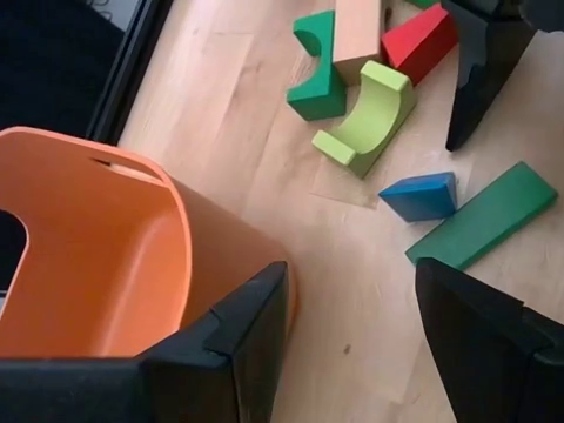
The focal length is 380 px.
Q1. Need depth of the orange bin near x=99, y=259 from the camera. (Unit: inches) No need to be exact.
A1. 12 inches

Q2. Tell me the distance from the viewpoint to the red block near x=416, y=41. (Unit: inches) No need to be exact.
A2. 8 inches

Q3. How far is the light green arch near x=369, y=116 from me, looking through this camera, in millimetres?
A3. 231 millimetres

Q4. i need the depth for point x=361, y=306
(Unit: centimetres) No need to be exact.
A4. 22 centimetres

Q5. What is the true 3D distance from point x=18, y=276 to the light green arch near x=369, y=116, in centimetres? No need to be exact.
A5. 25 centimetres

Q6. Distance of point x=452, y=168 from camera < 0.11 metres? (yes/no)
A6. no

